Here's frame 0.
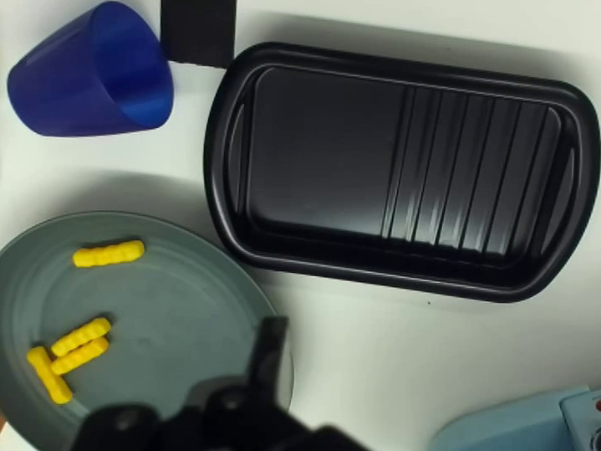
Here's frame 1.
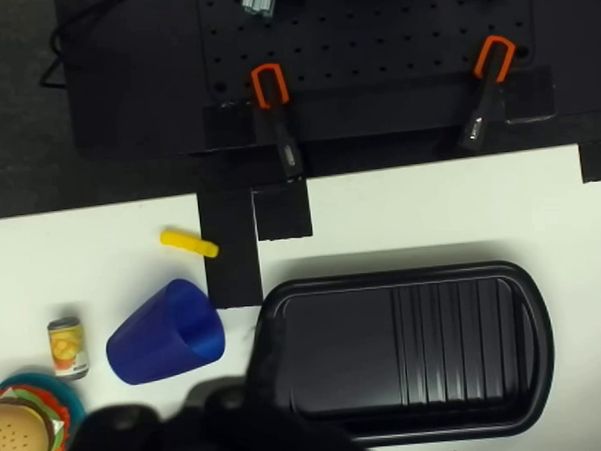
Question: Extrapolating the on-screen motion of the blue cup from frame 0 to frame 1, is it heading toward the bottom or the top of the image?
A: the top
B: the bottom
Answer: B

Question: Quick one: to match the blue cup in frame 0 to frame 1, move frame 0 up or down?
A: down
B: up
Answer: A

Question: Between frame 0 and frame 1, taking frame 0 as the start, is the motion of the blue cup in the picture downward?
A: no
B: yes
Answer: B

